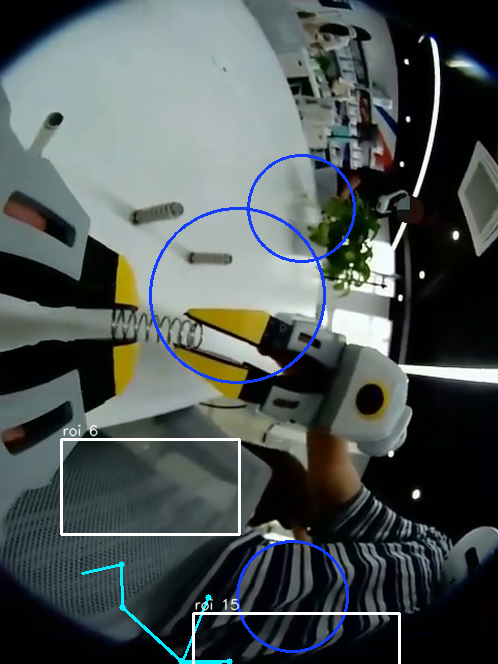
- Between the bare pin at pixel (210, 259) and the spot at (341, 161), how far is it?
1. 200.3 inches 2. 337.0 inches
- 1
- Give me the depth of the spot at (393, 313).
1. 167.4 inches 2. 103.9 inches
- 1
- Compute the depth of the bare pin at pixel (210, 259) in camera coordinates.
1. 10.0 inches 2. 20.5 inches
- 1
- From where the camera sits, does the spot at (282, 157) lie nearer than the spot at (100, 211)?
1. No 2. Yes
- 1
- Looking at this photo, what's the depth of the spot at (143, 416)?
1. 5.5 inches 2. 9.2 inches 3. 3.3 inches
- 2
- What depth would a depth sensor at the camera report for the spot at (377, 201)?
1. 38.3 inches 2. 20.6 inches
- 1
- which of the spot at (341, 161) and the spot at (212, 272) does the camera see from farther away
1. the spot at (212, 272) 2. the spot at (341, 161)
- 2
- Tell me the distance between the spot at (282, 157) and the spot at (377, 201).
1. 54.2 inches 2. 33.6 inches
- 2
